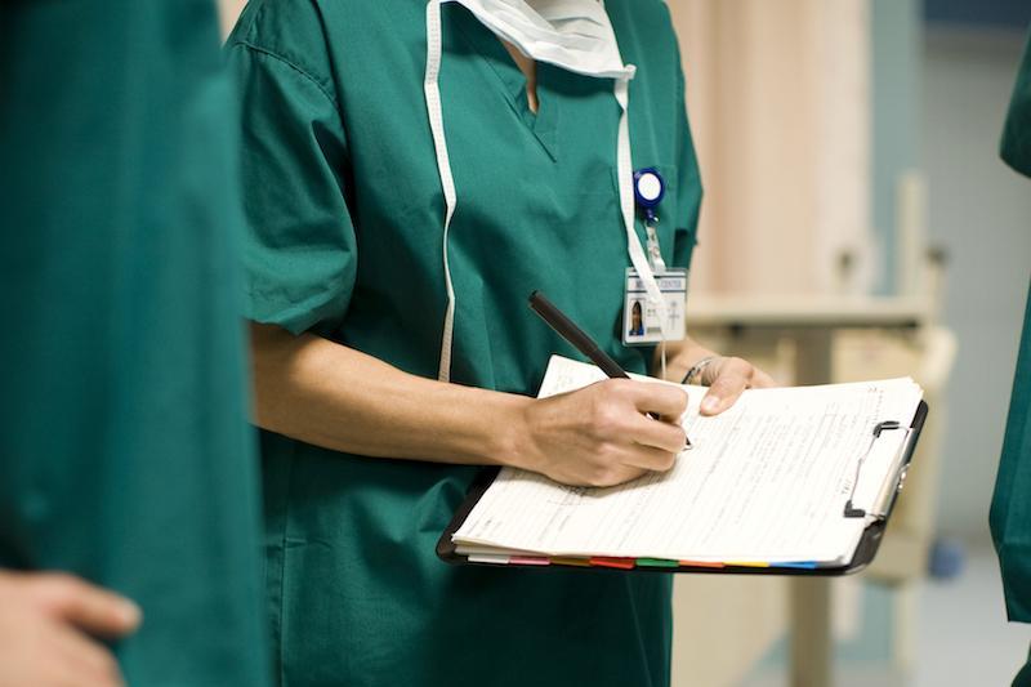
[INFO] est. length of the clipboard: 28 cm
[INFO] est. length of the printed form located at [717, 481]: 30 cm
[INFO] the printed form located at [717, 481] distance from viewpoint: 115 cm
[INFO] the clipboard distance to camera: 105 cm
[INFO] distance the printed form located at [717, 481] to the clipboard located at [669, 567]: 12 cm
